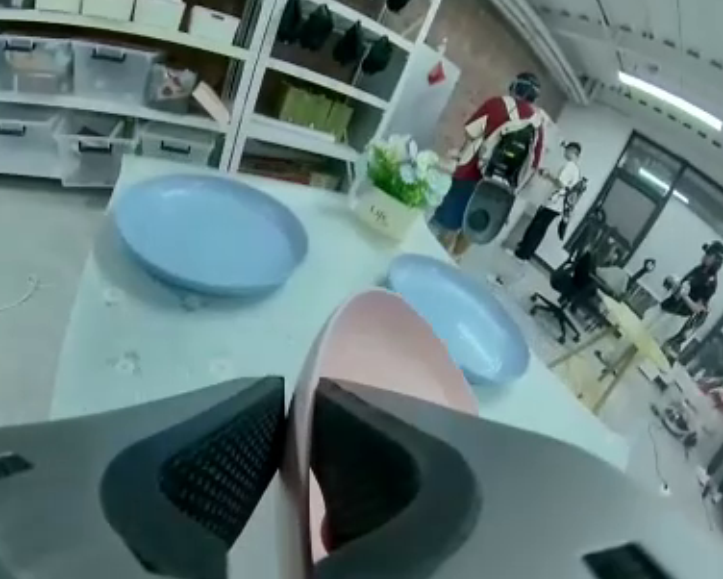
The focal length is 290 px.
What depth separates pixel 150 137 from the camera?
116.8 centimetres

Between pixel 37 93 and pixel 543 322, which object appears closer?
pixel 37 93

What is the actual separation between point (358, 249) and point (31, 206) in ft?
6.145

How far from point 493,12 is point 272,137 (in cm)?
295.7

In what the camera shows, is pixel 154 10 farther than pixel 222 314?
Yes

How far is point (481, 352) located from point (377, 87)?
213.7cm

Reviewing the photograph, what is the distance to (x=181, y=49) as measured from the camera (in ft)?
4.181

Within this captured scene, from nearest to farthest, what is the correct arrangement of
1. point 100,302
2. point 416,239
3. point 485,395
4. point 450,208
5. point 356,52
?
point 100,302 < point 485,395 < point 416,239 < point 356,52 < point 450,208

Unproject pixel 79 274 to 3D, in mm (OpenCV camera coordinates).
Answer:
(-1250, -14, 943)

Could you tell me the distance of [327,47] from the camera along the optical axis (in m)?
1.766

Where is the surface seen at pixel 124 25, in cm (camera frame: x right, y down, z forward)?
(-106.8, -122.1, 72.2)

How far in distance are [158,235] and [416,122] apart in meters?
2.296

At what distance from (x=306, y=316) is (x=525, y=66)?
455.3 cm

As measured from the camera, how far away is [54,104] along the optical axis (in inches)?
30.07

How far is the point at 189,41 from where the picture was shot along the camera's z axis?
96.5cm

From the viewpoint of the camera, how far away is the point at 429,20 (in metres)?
1.473

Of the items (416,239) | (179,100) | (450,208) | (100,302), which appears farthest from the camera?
(450,208)

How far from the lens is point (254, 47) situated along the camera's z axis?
44.69 inches

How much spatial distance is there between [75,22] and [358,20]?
1544 mm

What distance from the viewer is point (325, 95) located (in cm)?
182.4

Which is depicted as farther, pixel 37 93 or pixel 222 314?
pixel 37 93

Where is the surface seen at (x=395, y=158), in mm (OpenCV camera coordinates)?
(72, -249, 535)

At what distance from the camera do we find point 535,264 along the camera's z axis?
4.437 metres
